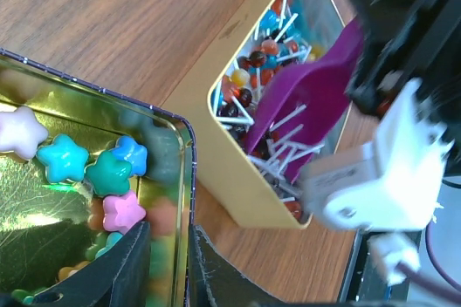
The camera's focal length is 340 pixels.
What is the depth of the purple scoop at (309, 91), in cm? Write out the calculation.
Real size ≈ 5.4 cm
Edges: (281, 70), (341, 116)
Size in pixels = √((341 - 281)² + (116 - 70)²) = 76 px
Depth = focal length · real size / size in pixels = 340 · 5.4 / 76 = 24.2 cm
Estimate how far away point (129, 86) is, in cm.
20.5
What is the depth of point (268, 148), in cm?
24.5
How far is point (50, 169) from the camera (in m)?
0.161
